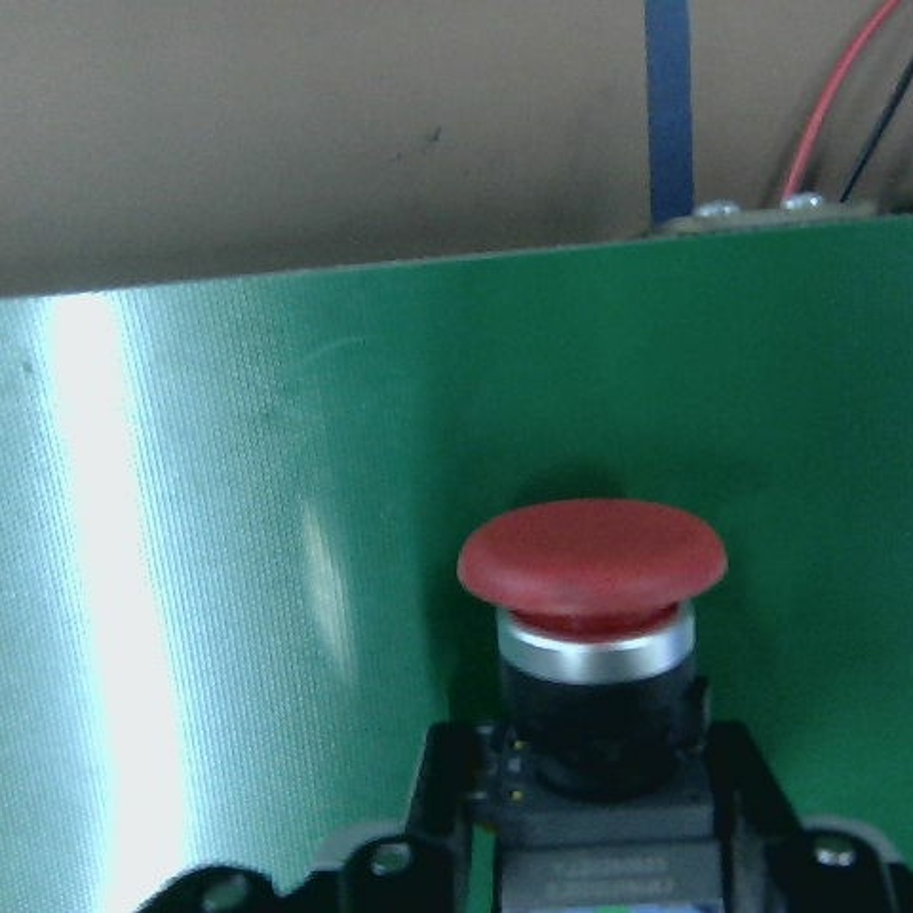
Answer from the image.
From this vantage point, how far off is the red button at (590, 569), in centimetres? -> In this image, the depth of the red button at (590, 569) is roughly 12.9 cm.
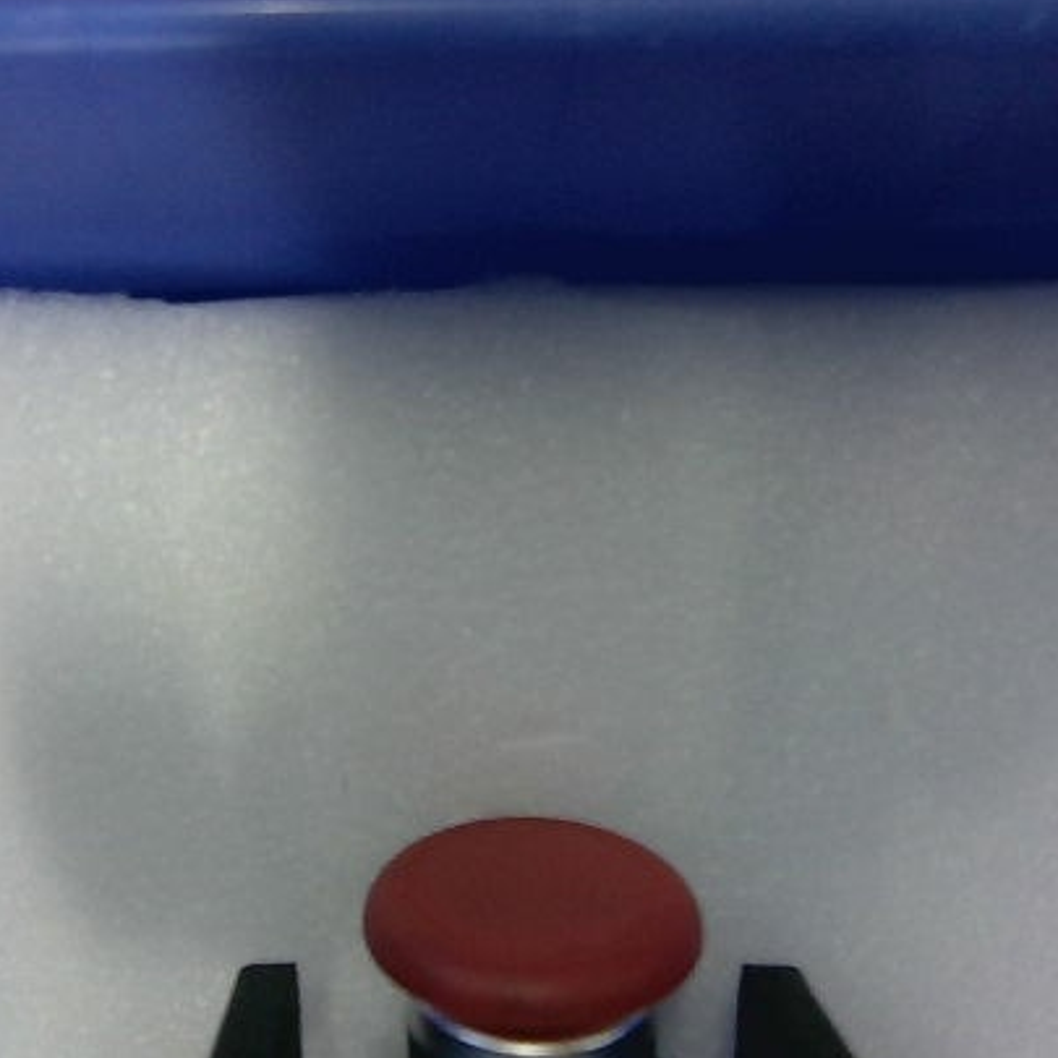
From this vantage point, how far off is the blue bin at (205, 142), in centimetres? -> In this image, the depth of the blue bin at (205, 142) is roughly 11.8 cm.
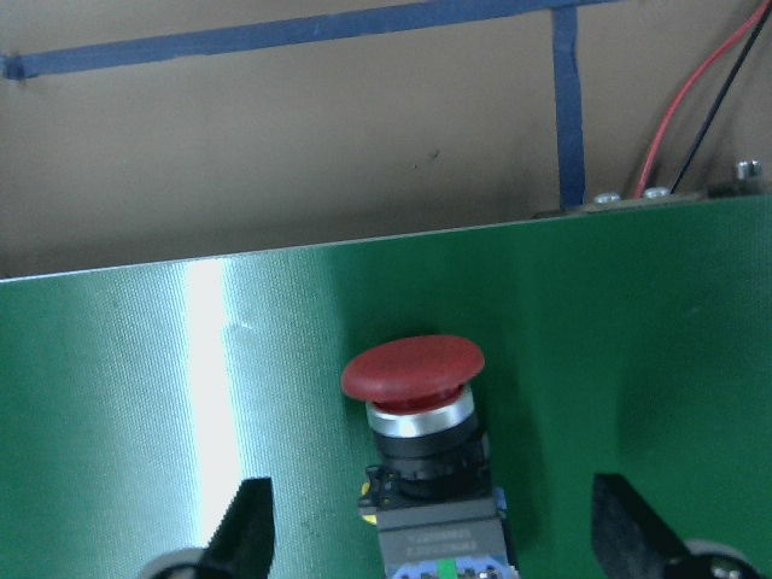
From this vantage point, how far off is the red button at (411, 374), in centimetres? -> In this image, the depth of the red button at (411, 374) is roughly 15.6 cm.
